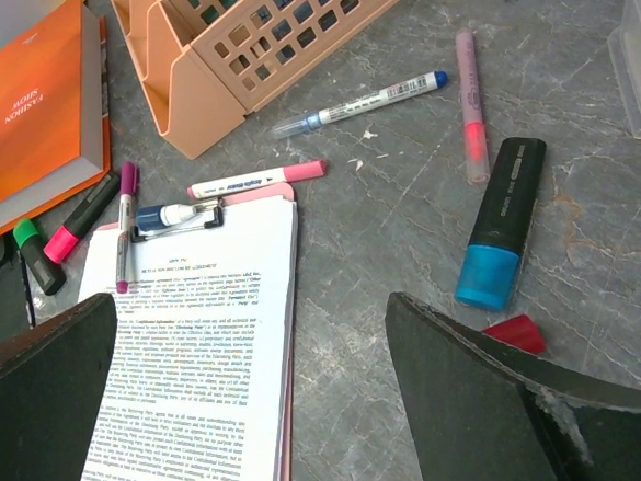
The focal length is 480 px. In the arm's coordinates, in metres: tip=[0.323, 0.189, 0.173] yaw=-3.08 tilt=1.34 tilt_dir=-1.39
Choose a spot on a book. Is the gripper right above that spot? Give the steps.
Book: pixel (39, 158)
Where the gripper would land: (381, 376)
Gap right in the image ≈ -0.309 m
Gap up in the image ≈ 0.232 m
Image right, in the arm's axes = (cos(yaw), sin(yaw)) = (cos(-3.08), sin(-3.08)) = (-0.998, -0.062)
Image up, in the arm's axes = (-sin(yaw), cos(yaw)) = (0.062, -0.998)
Move = gap right · image right + gap up · image up = -0.309 · (-0.998, -0.062) + 0.232 · (0.062, -0.998) = (0.323, -0.212) m
New position = tip + move = (0.323, 0.189) + (0.323, -0.212) = (0.646, -0.023) m
Length of the move = √(0.323² + (-0.212)²) = 0.386 m
Lined up (within 0.02 m)? 0.386 ≥ 0.02, so no
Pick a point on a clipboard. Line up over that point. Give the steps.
Clipboard: pixel (282, 189)
Where the gripper would land: (381, 376)
Gap right in the image ≈ -0.060 m
Gap up in the image ≈ 0.145 m
Image right, in the arm's axes = (cos(yaw), sin(yaw)) = (cos(-3.08), sin(-3.08)) = (-0.998, -0.062)
Image up, in the arm's axes = (-sin(yaw), cos(yaw)) = (0.062, -0.998)
Move = gap right · image right + gap up · image up = -0.060 · (-0.998, -0.062) + 0.145 · (0.062, -0.998) = (0.069, -0.141) m
New position = tip + move = (0.323, 0.189) + (0.069, -0.141) = (0.392, 0.048) m
Length of the move = √(0.069² + (-0.141)²) = 0.157 m
Already lined up (within 0.02 m)? 0.157 ≥ 0.02, so no
